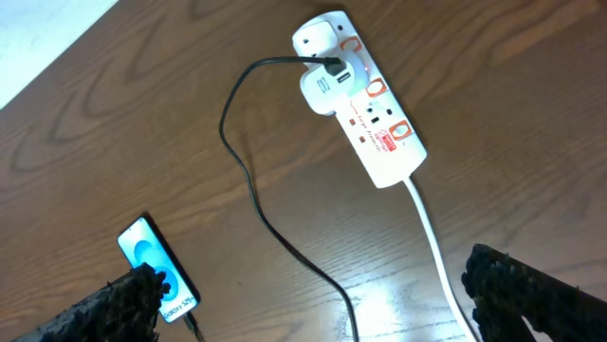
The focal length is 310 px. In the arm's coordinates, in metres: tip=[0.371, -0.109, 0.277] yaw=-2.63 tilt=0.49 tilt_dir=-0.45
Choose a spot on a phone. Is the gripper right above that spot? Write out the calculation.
Phone: at (142, 242)
Going straight down, the gripper lands at: (370, 191)
Gap right in the image ≈ -0.337 m
Gap up in the image ≈ -0.090 m
Image right, in the arm's axes = (cos(yaw), sin(yaw)) = (cos(-2.63), sin(-2.63)) = (-0.872, -0.490)
Image up, in the arm's axes = (-sin(yaw), cos(yaw)) = (0.490, -0.872)
Move = gap right × image right + gap up × image up = -0.337 × (-0.872, -0.490) + (-0.090) × (0.490, -0.872) = (0.250, 0.244) m
Target = tip + move = (0.371, -0.109) + (0.250, 0.244) = (0.621, 0.135) m
Length of the move = √(0.250² + 0.244²) = 0.349 m
Lined up (within 0.02 m)? 0.349 ≥ 0.02, so no
